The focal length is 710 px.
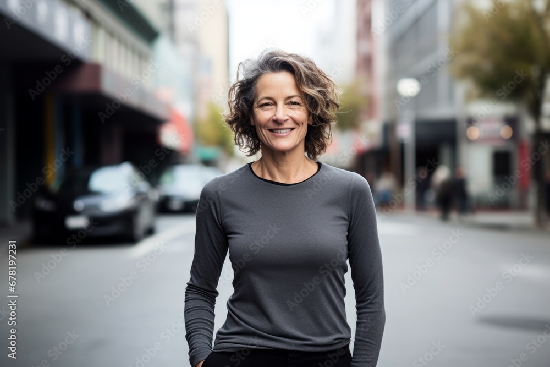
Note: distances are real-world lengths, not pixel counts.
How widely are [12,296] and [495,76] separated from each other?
16588mm

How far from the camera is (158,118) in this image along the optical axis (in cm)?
3177

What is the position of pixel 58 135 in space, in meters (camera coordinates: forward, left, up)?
(23.80, 7.30, 1.63)

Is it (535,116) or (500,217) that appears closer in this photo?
(535,116)

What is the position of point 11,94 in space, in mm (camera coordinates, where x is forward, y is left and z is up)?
(20422, 7611, 2571)

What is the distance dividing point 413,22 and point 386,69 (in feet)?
17.4

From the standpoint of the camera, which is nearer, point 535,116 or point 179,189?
point 535,116

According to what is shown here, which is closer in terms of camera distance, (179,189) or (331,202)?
(331,202)

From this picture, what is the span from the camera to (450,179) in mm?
24484

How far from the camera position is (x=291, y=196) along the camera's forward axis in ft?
7.74

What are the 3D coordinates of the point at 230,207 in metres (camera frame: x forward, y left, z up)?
(2.39, 0.15, -0.08)

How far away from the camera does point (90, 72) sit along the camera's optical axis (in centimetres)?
2042

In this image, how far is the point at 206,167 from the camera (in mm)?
35250

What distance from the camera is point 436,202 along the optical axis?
2503 centimetres

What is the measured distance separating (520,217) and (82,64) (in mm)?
16388

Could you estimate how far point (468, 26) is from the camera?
21.3m

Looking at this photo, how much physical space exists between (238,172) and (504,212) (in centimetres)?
2960

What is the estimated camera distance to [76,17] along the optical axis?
19359mm

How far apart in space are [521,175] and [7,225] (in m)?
22.9

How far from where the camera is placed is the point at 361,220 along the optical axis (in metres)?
2.34

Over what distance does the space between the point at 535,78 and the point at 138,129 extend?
23.3 meters

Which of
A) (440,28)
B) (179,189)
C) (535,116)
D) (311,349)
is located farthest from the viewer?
(440,28)

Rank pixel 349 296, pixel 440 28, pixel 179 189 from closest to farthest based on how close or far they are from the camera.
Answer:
pixel 349 296, pixel 179 189, pixel 440 28
